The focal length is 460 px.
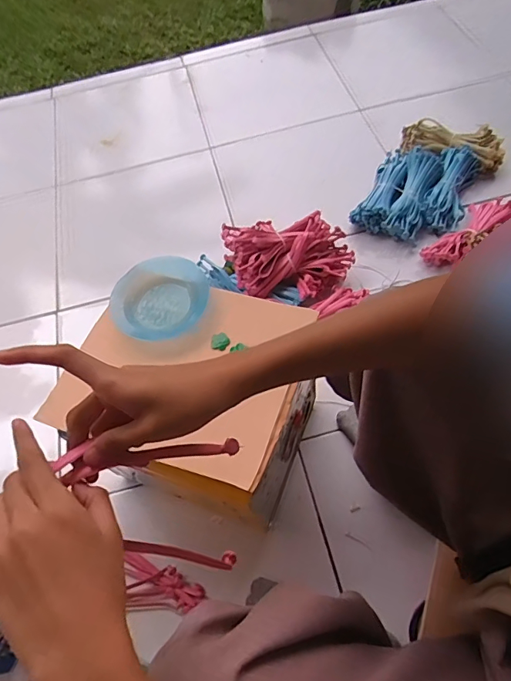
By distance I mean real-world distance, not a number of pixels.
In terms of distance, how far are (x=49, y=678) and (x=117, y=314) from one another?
41.2cm

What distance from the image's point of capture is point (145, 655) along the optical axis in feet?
2.010

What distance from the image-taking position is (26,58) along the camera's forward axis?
1842 mm

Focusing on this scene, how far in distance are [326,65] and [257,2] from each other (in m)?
0.934

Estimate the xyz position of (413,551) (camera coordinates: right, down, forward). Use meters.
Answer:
(0.229, 0.306, 0.648)

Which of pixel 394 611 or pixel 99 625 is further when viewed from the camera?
pixel 394 611

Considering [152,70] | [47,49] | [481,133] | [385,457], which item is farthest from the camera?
[47,49]

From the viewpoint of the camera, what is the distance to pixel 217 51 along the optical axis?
50.91 inches

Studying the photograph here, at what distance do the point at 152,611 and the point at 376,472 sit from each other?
413mm

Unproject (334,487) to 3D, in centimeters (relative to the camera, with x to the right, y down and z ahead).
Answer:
(12.2, 22.7, 69.9)

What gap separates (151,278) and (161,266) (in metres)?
0.022

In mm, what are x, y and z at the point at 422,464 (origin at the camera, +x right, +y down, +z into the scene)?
(157, 116, 421)

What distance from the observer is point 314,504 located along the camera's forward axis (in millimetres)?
689

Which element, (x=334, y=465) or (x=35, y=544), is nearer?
(x=35, y=544)

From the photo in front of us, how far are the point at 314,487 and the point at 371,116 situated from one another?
90.9 cm

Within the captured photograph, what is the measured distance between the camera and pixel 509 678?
1.166ft

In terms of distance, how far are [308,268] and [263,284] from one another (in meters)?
0.089

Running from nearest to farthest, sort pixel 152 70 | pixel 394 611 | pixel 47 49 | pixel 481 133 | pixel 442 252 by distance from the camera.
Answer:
pixel 394 611
pixel 442 252
pixel 481 133
pixel 152 70
pixel 47 49

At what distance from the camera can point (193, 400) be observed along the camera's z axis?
298mm

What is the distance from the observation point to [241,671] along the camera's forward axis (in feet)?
0.948

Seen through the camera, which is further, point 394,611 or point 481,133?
point 481,133

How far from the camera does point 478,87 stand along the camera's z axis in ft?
3.596

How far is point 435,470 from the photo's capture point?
41.8cm
